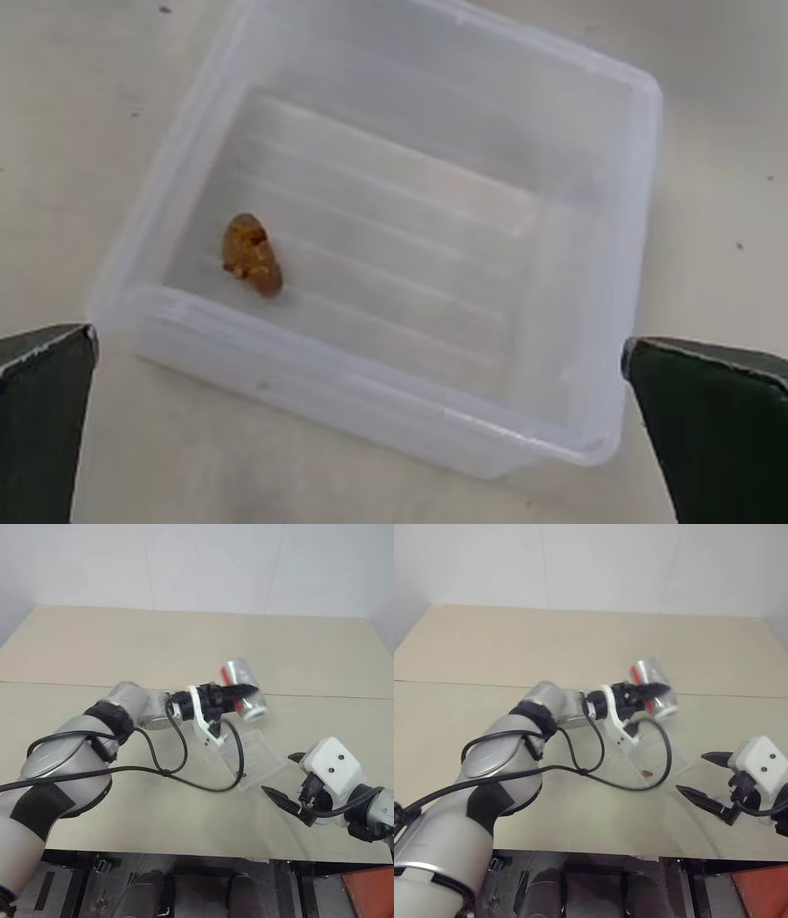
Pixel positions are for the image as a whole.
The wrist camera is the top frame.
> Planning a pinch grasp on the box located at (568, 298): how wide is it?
12.1 centimeters
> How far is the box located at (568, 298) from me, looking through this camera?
21.9 centimeters
